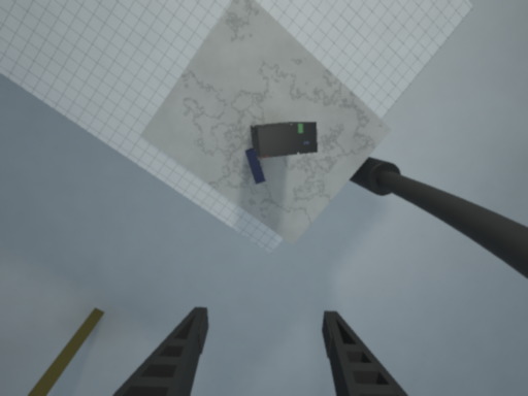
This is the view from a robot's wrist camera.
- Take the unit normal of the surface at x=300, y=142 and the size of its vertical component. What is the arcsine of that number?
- 90°
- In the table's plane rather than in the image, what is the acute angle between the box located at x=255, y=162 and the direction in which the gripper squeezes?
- 72°
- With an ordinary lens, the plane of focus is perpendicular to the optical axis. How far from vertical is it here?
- 74°
